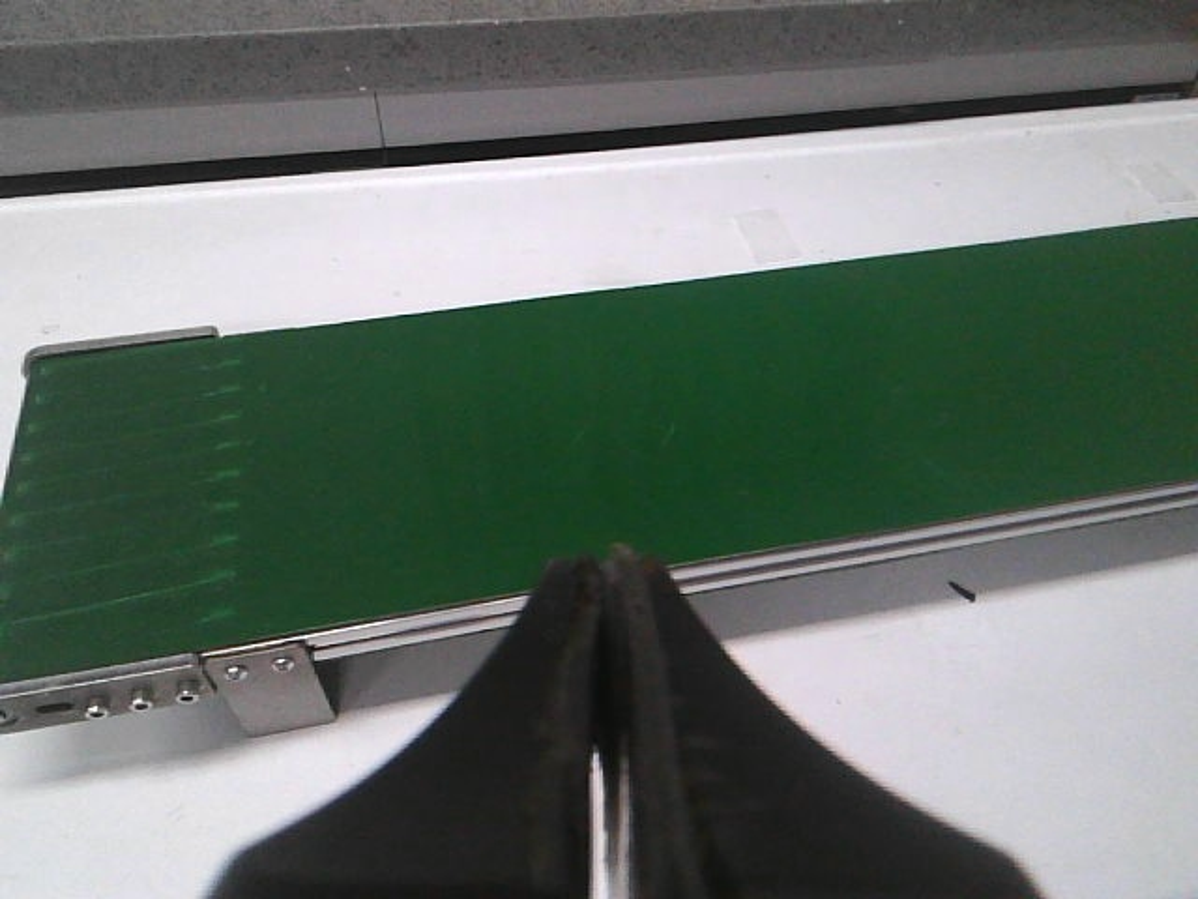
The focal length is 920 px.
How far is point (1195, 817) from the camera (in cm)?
35.7
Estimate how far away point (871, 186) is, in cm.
60.2
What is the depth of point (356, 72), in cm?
53.3
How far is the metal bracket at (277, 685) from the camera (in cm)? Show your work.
Actual size ≈ 3.3 cm
Edges: (222, 697), (316, 678)
Apparent size = √((316 − 222)² + (697 − 678)²) = 96 px
Distance from the camera = focal length × actual size ÷ apparent size = 920 × 3.3 ÷ 96 = 31.6 cm
